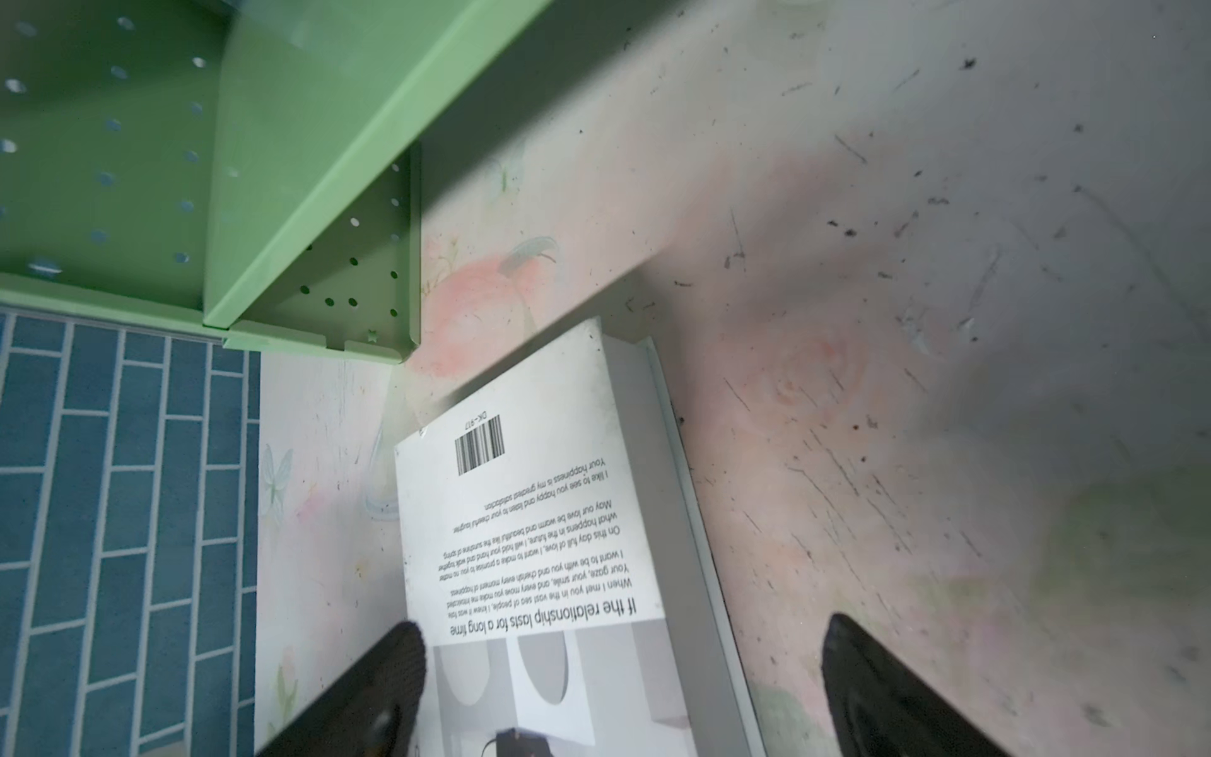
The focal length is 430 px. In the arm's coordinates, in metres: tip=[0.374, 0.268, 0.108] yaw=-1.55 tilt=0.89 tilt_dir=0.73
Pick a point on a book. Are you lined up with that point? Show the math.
Book: pixel (565, 597)
Spot straight below the gripper: (763, 566)
Gap right in the image ≈ -0.058 m
Gap up in the image ≈ -0.010 m
Image right, in the arm's axes = (cos(yaw), sin(yaw)) = (cos(-1.55), sin(-1.55)) = (0.021, -1.000)
Image up, in the arm's axes = (-sin(yaw), cos(yaw)) = (1.000, 0.021)
Move = gap right × image right + gap up × image up = -0.058 × (0.021, -1.000) + (-0.010) × (1.000, 0.021) = (-0.011, 0.058) m
Target = tip + move = (0.374, 0.268) + (-0.011, 0.058) = (0.363, 0.326) m
Length of the move = √((-0.011)² + 0.058²) = 0.059 m
Lined up (within 0.02 m)? 0.059 ≥ 0.02, so no
